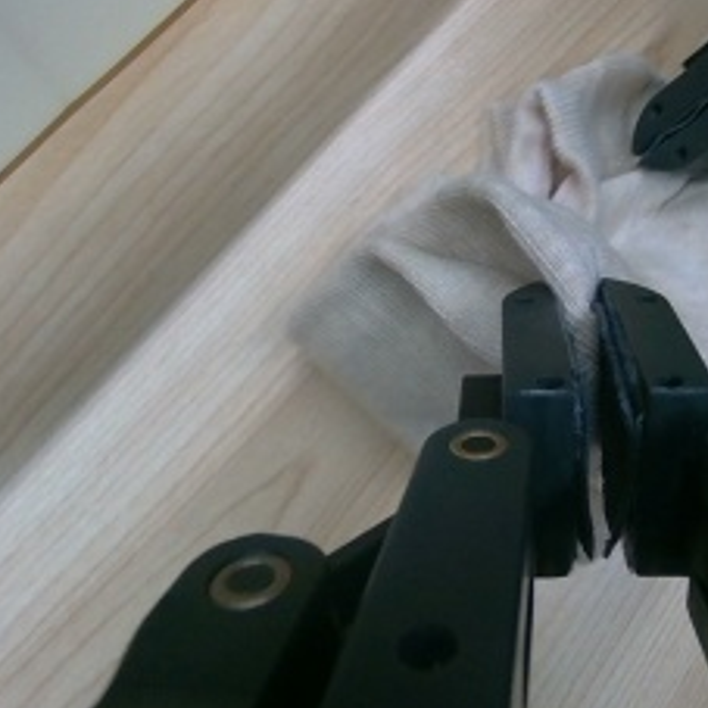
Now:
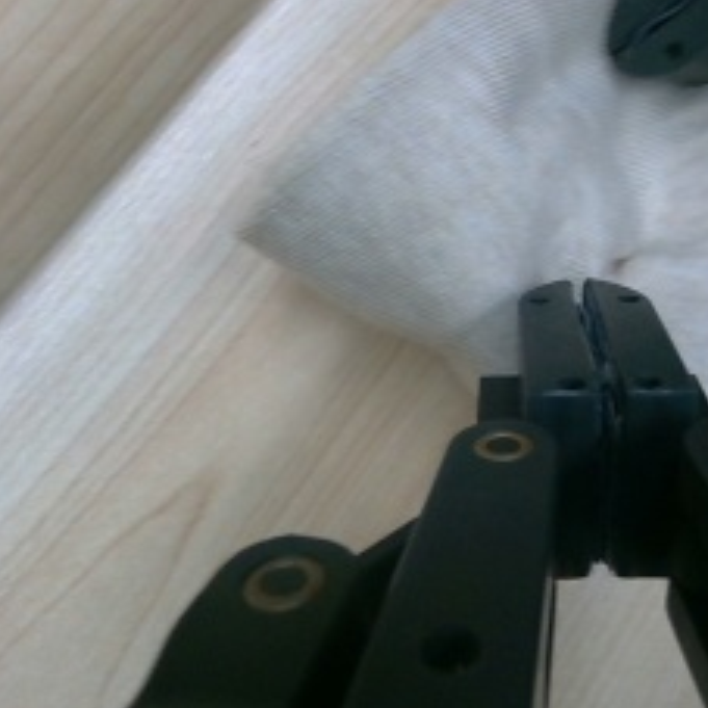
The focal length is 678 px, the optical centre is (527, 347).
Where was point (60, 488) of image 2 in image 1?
[190, 462]
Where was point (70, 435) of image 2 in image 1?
[201, 420]
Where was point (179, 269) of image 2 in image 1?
[292, 295]
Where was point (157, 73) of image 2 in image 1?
[285, 146]
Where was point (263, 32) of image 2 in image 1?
[366, 118]
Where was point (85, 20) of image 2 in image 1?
[236, 106]
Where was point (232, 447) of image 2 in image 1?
[324, 437]
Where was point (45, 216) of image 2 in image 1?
[195, 250]
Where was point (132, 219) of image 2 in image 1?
[259, 255]
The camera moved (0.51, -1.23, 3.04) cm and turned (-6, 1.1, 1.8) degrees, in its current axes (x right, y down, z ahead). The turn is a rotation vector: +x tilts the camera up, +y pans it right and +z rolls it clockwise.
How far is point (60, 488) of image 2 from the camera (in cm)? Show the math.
In image 1: (190, 462)
Lens distortion: small
Without the rotation = (190, 462) rotated by (6, -1.1, -1.8) degrees = (181, 401)
Disparity in x = 181 - 60 = 121 px
Pixels from centre = 181 - 527 = -346 px
Depth = (focal length * move right - pixels from centre * move ahead) / disparity = (678 * 0.51 - (-346) * 3.04) / 121 = (345.78 - (-1051.84)) / 121 = 1397.62 / 121 = 11.6 cm
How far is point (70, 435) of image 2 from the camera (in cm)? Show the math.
In image 1: (201, 420)
Lens distortion: small
Without the rotation = (201, 420) rotated by (6, -1.1, -1.8) degrees = (188, 359)
Disparity in x = 188 - 70 = 118 px
Pixels from centre = 188 - 527 = -339 px
Depth = (focal length * move right - pixels from centre * move ahead) / disparity = (678 * 0.51 - (-339) * 3.04) / 118 = (345.78 - (-1030.56)) / 118 = 1376.34 / 118 = 11.7 cm
